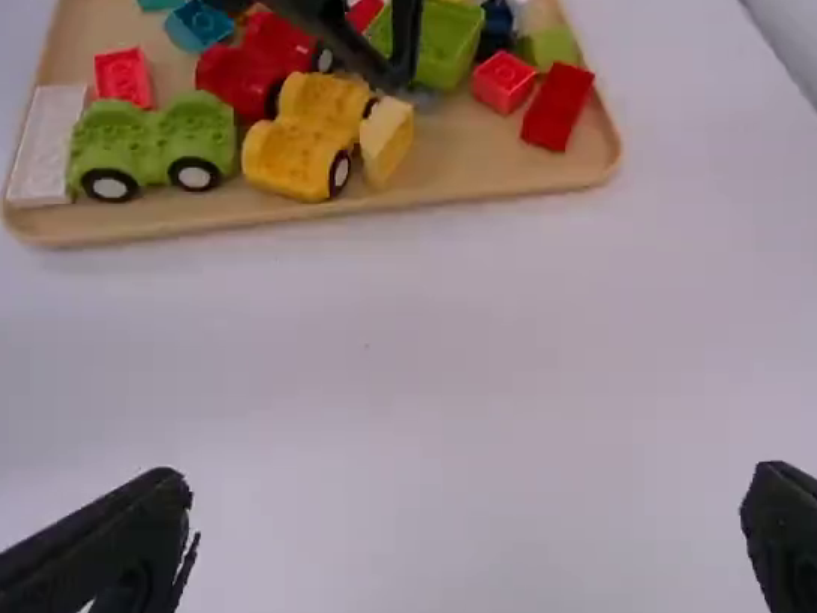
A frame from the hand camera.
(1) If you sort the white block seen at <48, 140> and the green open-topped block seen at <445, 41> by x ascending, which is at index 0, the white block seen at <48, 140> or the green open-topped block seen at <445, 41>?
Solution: the white block
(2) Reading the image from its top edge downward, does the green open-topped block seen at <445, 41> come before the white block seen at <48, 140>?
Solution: yes
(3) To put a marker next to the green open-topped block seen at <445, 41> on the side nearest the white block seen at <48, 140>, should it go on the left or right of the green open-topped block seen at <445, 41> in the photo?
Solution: left
